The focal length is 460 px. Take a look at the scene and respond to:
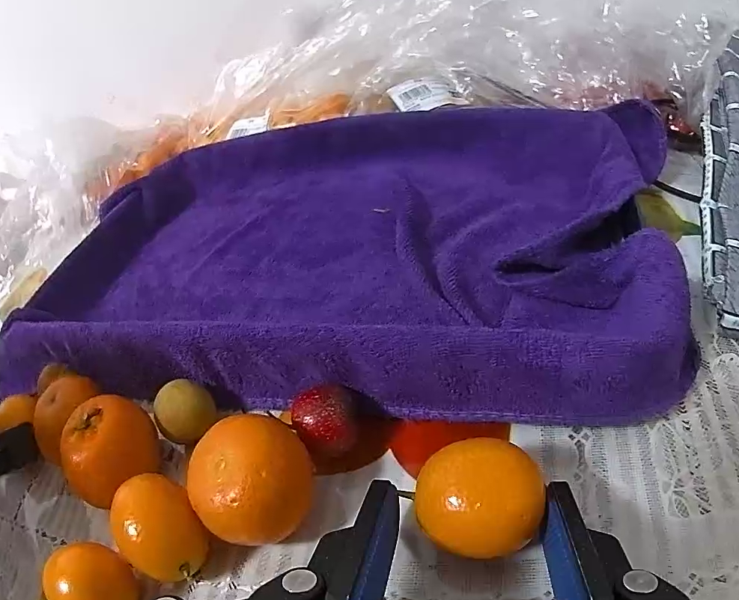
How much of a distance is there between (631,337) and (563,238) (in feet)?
0.193

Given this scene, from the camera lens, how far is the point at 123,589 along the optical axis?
0.110 metres

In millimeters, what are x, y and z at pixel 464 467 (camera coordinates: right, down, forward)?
(22, 39, 101)

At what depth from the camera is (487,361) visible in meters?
0.122

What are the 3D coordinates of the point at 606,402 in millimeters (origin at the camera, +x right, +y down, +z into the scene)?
(66, 28, 115)

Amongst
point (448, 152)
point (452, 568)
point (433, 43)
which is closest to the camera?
point (452, 568)

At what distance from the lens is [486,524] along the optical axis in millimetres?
92

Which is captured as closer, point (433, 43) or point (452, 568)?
point (452, 568)

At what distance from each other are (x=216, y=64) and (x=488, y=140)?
0.338m

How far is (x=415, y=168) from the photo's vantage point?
0.936 ft

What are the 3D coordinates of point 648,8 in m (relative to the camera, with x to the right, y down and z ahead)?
(0.162, -0.202, 0.217)

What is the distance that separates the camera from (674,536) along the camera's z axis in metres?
0.094

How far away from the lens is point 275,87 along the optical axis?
40.4cm

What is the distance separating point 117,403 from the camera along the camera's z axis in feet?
0.494

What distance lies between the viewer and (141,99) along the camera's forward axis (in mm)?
488

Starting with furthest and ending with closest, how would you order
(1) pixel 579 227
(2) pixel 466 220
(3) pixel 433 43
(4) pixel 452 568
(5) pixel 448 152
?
1. (3) pixel 433 43
2. (5) pixel 448 152
3. (2) pixel 466 220
4. (1) pixel 579 227
5. (4) pixel 452 568

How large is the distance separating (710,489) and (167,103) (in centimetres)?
59.8

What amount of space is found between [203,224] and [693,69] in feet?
1.114

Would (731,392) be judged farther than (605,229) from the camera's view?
No

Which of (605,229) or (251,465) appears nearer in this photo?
(251,465)

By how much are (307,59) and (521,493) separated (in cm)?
41.7

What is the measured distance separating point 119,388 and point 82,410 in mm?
48

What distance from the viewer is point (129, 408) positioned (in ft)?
0.497
